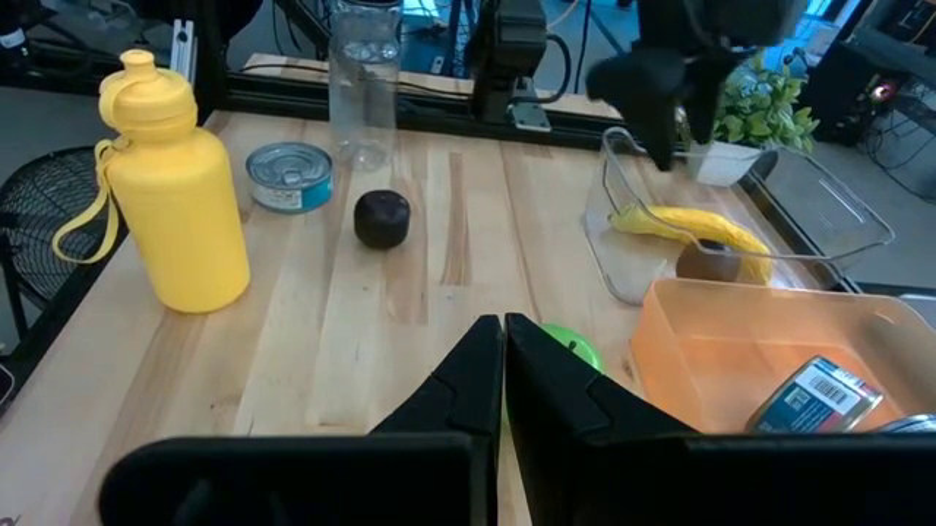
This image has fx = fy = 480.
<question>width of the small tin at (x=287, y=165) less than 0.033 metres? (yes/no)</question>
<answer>no</answer>
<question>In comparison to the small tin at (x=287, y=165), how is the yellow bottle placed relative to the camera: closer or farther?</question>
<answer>closer</answer>
